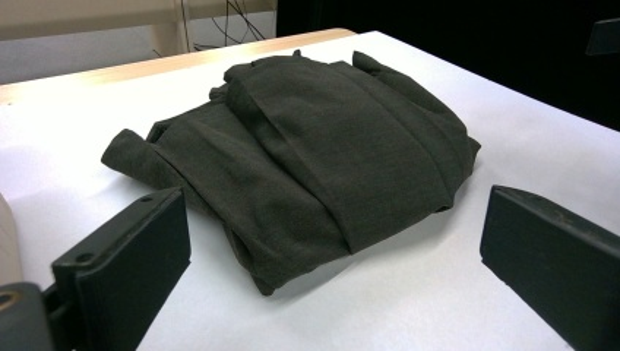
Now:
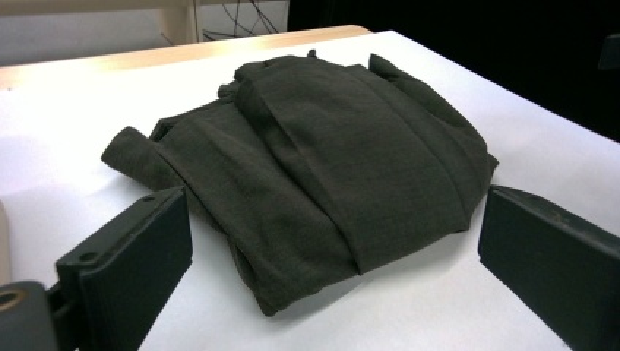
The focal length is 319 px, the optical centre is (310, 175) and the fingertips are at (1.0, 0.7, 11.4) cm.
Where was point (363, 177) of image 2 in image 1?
[349, 162]
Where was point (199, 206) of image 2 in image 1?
[196, 196]
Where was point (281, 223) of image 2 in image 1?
[273, 207]
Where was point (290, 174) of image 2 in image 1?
[280, 164]
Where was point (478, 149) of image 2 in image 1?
[458, 132]
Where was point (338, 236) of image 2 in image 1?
[328, 216]
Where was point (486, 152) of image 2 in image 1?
[466, 135]
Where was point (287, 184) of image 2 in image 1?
[277, 173]
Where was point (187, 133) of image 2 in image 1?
[182, 133]
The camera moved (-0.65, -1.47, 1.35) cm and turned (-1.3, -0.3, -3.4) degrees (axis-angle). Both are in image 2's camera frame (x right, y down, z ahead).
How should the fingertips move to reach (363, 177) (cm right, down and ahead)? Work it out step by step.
Same point in image 1: (349, 162)
Lens distortion: small
Corrected for the turn = (349, 162) rotated by (1.3, 0.3, 3.4) degrees = (352, 157)
Shift in y = 157 - 177 = -20 px
Pixels from centre = 157 - 175 = -18 px
Depth = (focal length * move down - pixels from centre * move ahead) / shift = (319 * (-1.47) - (-18) * 1.35) / (-20) = (-468.93 - (-24.3)) / (-20) = -444.63 / (-20) = 22.2 cm
Right of the camera = (x - centre x) * depth / focal length = (363 - 310) * 22.2 / 319 = 3.7 cm
Down from the camera = (y - centre y) * depth / focal length = (177 - 175) * 22.2 / 319 = 0.1 cm
Offset = (right, down, depth) - fingertips = (3.7, 0.1, 22.2) - (1.0, 0.7, 11.4) = (2.7, -0.6, 10.8) cm
If I closed now, would that point be between the fingertips? no
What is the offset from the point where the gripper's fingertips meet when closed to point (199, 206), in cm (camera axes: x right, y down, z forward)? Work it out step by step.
Same point in image 1: (196, 196)
Lens distortion: small
Corrected for the turn = (196, 196) rotated by (1.3, 0.3, 3.4) degrees = (197, 182)
Shift in y = 182 - 206 = -24 px
Pixels from centre = 182 - 175 = 7 px
Depth = (focal length * move down - pixels from centre * move ahead) / shift = (319 * (-1.47) - 7 * 1.35) / (-24) = (-468.93 - 9.45) / (-24) = -478.38 / (-24) = 19.9 cm
Right of the camera = (x - centre x) * depth / focal length = (199 - 310) * 19.9 / 319 = -6.9 cm
Down from the camera = (y - centre y) * depth / focal length = (206 - 175) * 19.9 / 319 = 1.9 cm
Offset = (right, down, depth) - fingertips = (-6.9, 1.9, 19.9) - (1.0, 0.7, 11.4) = (-7.9, 1.2, 8.5) cm
If I closed now, would that point be between the fingertips? no
